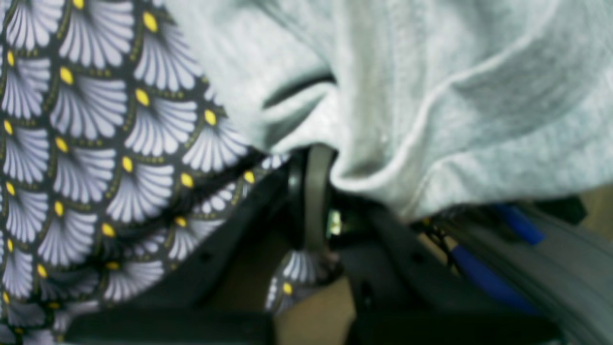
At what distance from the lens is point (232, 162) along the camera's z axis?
9.9cm

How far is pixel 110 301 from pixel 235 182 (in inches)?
3.28

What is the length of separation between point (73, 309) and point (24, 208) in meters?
0.051

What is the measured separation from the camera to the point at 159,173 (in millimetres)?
99

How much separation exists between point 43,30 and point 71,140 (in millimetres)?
36

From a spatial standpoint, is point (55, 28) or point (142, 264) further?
point (142, 264)

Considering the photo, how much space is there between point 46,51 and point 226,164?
0.226 ft

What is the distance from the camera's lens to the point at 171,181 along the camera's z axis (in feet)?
0.326

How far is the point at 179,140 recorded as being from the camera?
3.82 inches

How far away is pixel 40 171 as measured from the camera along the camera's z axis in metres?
0.095

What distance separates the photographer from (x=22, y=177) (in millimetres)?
95

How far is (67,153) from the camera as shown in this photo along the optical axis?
9.5cm

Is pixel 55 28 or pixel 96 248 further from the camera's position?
pixel 96 248

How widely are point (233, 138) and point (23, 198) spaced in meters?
0.085

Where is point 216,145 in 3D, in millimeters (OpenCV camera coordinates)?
(-36, -11, 98)

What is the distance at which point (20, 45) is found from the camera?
0.275 feet

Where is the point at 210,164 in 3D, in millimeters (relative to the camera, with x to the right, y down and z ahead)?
(-38, -4, 98)

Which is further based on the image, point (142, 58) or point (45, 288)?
point (45, 288)

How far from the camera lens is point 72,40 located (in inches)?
3.33

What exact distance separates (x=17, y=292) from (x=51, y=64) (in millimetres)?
100

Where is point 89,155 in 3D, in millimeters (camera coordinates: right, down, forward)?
(-83, -7, 96)
